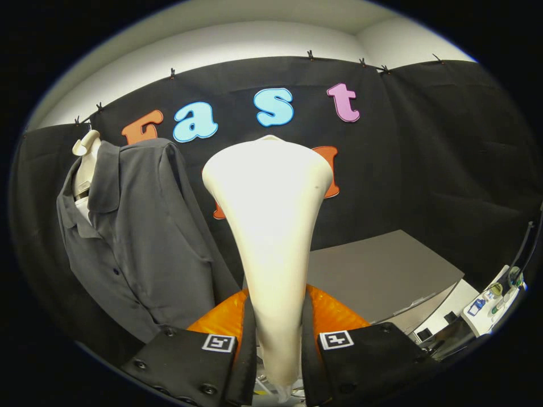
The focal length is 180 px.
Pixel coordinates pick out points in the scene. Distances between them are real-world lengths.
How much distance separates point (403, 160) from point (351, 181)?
0.45 m

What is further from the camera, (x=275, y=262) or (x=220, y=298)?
(x=220, y=298)

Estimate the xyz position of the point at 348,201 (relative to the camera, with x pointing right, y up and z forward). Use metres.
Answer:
(0.474, 0.016, 1.065)

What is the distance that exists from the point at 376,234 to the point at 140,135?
172.6 cm

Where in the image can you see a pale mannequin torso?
(86, 161)

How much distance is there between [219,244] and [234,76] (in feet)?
3.52

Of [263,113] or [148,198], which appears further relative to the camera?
[263,113]

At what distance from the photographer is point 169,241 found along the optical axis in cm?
26.9

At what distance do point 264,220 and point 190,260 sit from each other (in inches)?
9.33

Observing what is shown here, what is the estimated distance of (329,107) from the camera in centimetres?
86.4

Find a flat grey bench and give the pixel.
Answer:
[381, 273]

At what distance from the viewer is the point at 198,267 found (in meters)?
0.28

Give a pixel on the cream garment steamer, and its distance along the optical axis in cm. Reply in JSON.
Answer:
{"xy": [270, 227], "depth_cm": 10.5}

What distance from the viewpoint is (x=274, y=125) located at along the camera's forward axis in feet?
2.81

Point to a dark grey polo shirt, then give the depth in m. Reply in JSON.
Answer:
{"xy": [136, 238], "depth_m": 0.262}

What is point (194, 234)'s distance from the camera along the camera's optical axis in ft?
0.87

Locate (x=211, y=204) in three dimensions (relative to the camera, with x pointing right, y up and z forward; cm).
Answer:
(-30.5, -0.7, 89.2)

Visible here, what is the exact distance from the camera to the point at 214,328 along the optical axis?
74 millimetres

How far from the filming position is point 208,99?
0.75 m

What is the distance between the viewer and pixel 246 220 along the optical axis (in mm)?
108

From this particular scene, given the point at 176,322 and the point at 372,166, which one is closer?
the point at 176,322
